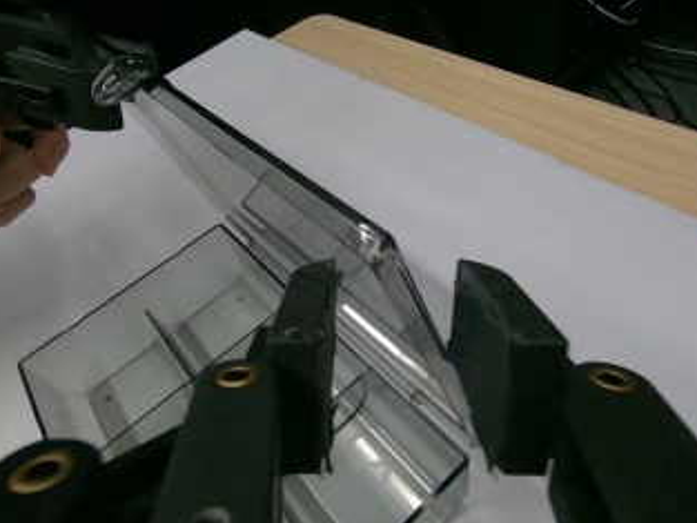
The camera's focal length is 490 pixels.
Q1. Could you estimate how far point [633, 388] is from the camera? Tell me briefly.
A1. Roughly 6.4 cm.

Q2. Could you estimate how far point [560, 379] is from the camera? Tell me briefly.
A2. Roughly 6.9 cm.

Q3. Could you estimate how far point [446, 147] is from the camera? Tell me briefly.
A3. Roughly 34.3 cm.

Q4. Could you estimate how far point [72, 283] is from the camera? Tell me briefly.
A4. Roughly 33.5 cm.

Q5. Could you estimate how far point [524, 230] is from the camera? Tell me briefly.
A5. Roughly 28.1 cm.

